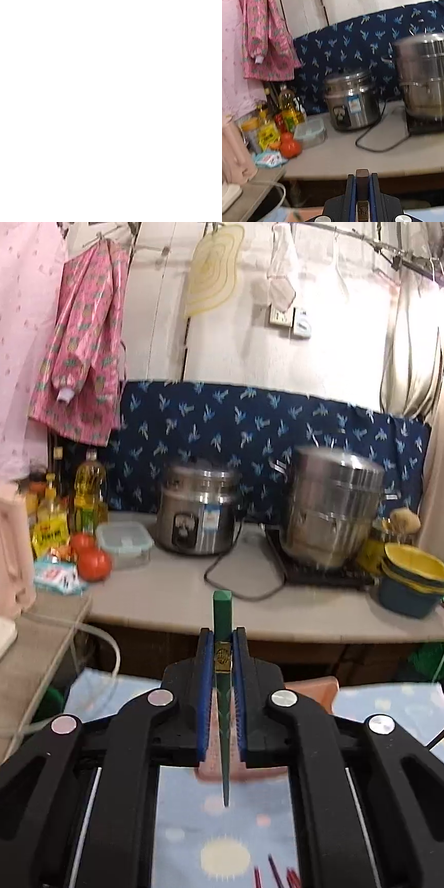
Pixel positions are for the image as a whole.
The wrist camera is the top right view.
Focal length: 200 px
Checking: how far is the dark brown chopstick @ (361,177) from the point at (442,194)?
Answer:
107.4 cm
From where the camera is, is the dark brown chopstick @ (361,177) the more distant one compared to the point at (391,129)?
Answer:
No
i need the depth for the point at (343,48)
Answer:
110.7 cm
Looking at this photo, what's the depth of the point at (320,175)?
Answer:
69.2 cm
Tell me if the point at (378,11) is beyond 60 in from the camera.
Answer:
No
